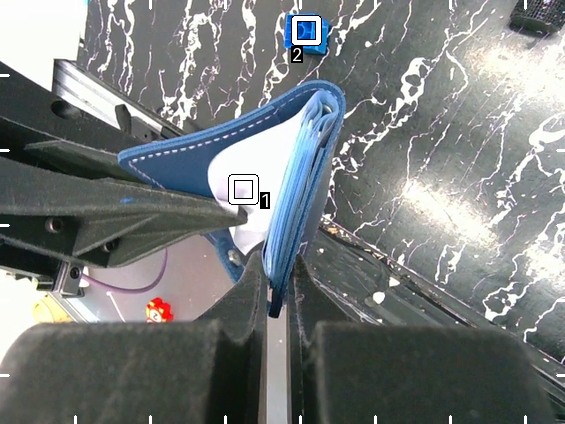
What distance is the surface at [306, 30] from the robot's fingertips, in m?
Roughly 0.293 metres.
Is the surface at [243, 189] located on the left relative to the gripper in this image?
Yes.
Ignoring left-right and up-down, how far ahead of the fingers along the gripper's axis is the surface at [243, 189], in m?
Roughly 0.014 metres.
